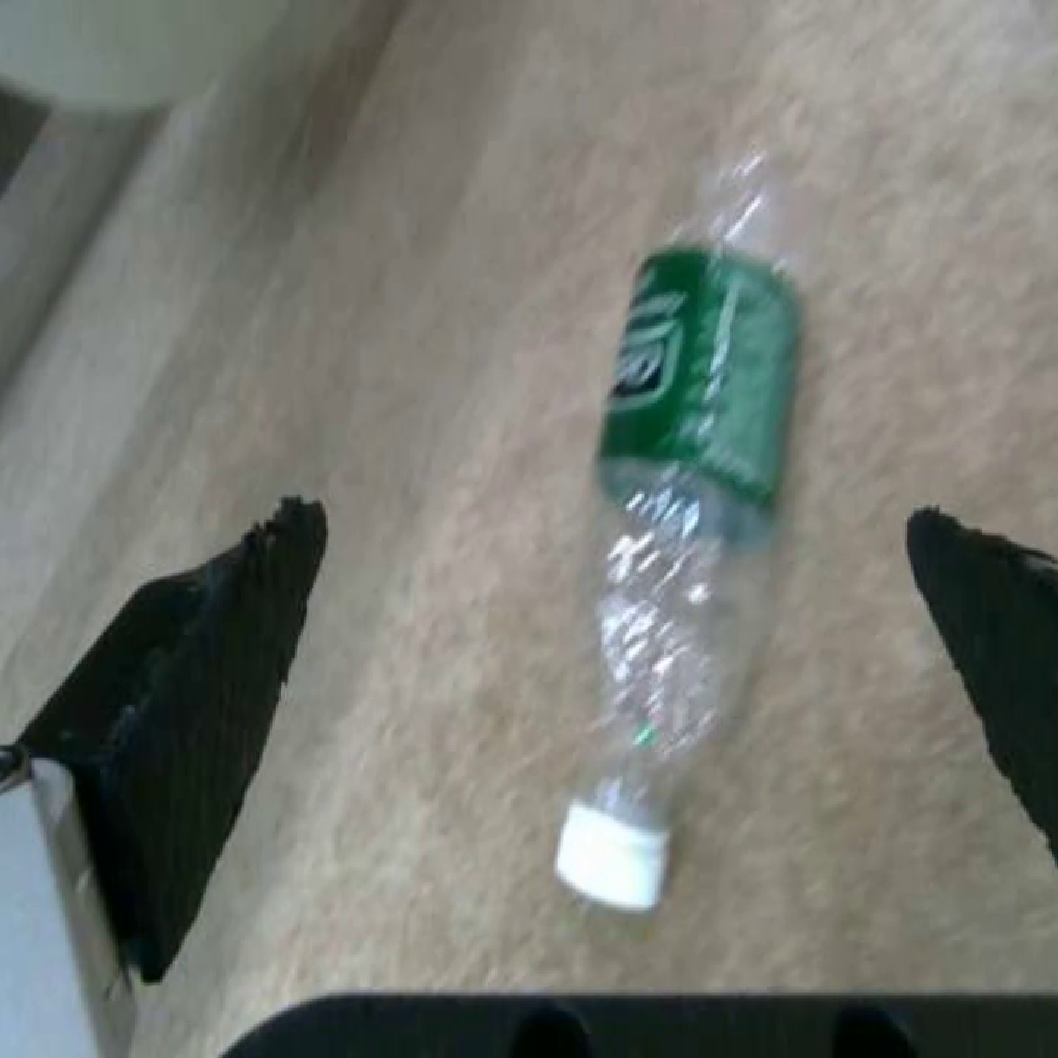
> Measure the width of the bottle from the image. [cm] Just the number.
5.4
> Give me the range from the camera to the bottle. [cm] Just the number.
21.1
